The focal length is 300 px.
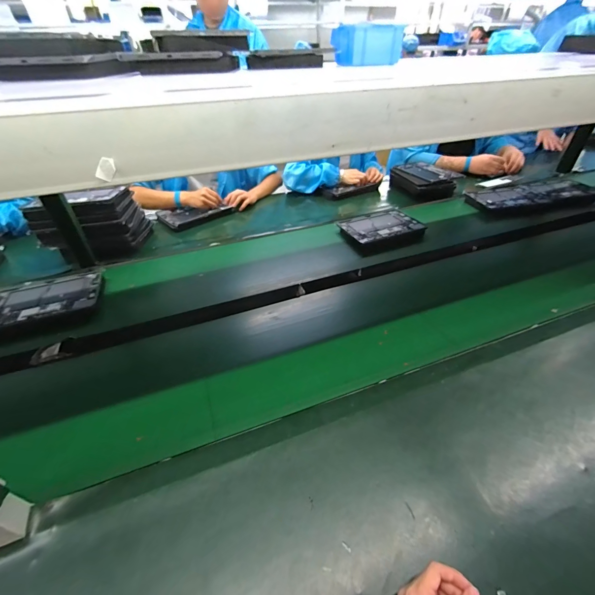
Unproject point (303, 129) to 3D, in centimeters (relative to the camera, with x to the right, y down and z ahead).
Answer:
(0.5, -13.9, 24.7)

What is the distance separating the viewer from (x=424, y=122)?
28.0cm

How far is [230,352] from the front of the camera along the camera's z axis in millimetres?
718

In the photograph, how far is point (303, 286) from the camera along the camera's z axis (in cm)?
79.9

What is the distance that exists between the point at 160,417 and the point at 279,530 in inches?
10.57

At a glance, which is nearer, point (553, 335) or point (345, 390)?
point (345, 390)

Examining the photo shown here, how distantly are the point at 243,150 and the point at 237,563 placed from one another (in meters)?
0.474

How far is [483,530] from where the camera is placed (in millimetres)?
405

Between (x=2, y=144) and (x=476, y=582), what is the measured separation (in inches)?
24.34

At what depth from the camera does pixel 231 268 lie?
2.931ft

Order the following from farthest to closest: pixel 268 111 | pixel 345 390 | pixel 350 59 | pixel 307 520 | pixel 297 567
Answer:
pixel 350 59 > pixel 345 390 > pixel 307 520 > pixel 297 567 > pixel 268 111

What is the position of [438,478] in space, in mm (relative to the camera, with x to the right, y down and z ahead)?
(211, 271, 449)

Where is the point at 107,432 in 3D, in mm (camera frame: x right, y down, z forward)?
(-320, 228, 504)

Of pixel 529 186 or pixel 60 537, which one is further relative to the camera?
pixel 529 186

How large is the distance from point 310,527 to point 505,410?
15.04 inches

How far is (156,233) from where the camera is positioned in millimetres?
1084

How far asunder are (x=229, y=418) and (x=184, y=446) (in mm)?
81

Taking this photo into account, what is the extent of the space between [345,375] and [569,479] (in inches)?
14.29

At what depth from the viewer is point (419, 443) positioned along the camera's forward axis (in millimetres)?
482

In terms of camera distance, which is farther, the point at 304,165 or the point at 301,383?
the point at 304,165

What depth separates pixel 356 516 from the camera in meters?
0.410

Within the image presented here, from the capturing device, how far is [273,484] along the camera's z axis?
17.35 inches

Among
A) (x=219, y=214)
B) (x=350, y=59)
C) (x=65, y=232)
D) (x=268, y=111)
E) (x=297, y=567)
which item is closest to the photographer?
(x=268, y=111)
